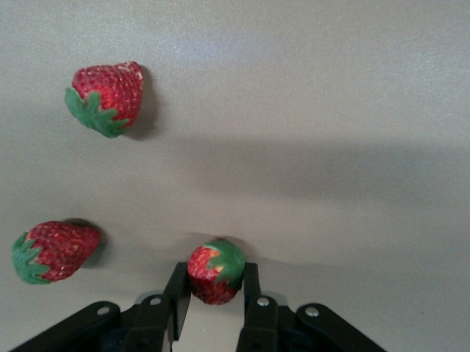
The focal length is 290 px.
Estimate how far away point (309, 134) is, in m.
0.143
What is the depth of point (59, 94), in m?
0.145
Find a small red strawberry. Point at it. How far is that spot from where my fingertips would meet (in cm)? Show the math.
Where the fingertips would meet: at (218, 280), depth ~ 16.4 cm
Small red strawberry: at (216, 264), depth ~ 14.2 cm
Forward = object depth - fingertip depth = 14.2 - 16.4 = -2.2 cm
Right of the fingertips ~ 0.0 cm
Down from the fingertips ~ -1.6 cm
Distance = sqrt(forward**2 + right**2 + down**2) = sqrt((-2.2)**2 + 0.0**2 + (-1.6)**2) = 2.7 cm
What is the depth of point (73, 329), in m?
0.100
